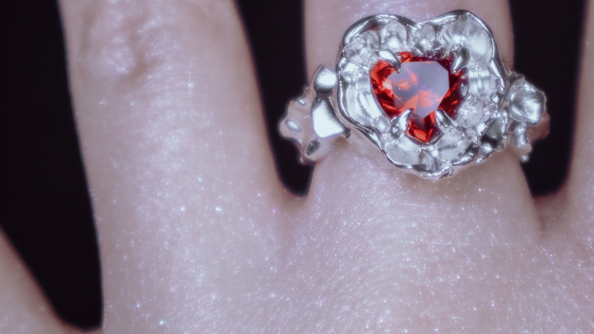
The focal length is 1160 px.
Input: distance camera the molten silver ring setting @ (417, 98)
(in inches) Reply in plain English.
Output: The depth of the molten silver ring setting @ (417, 98) is 4.3 inches.
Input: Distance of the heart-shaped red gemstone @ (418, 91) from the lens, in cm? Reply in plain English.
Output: From the viewpoint of this photo, the heart-shaped red gemstone @ (418, 91) is 10.9 centimeters away.
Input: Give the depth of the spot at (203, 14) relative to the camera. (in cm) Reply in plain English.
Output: The z-distance from the camera to the spot at (203, 14) is 12.2 centimeters.
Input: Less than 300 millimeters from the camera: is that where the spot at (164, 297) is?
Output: yes
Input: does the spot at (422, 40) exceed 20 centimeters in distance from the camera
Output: no
